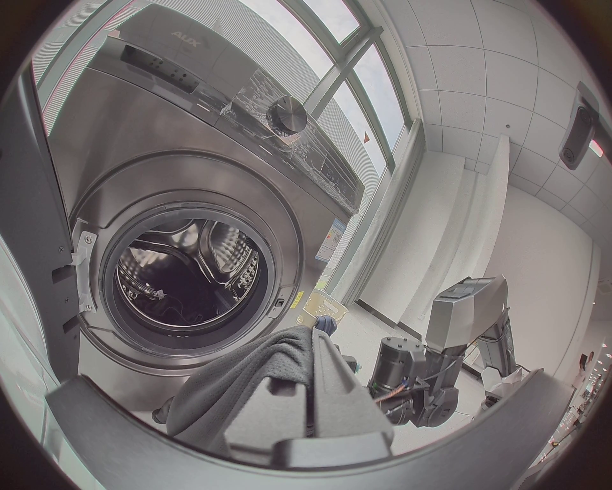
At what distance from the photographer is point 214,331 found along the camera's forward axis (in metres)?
0.343

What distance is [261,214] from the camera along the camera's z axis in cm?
27.3

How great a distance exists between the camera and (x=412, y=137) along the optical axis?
1.815 m

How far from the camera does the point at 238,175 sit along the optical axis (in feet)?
0.722

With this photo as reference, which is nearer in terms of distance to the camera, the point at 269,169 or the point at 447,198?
the point at 269,169

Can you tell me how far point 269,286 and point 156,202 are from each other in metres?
0.257

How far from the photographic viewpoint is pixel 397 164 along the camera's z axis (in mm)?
1929

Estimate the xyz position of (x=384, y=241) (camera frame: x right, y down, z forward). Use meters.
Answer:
(1.091, -0.046, 2.174)

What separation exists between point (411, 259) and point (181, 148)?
2600 mm

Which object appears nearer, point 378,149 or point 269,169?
point 269,169

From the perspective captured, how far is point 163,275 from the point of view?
0.422 m

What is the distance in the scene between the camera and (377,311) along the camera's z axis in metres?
2.225

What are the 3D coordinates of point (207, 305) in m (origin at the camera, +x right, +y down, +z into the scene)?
(-0.296, 0.184, 0.437)

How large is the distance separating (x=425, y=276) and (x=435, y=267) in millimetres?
206

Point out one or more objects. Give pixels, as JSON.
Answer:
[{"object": "cloth", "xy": [243, 382]}]

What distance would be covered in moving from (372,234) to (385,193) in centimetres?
55.6

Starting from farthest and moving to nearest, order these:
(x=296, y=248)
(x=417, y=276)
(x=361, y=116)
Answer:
(x=417, y=276) > (x=361, y=116) > (x=296, y=248)

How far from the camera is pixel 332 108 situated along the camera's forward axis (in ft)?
3.512
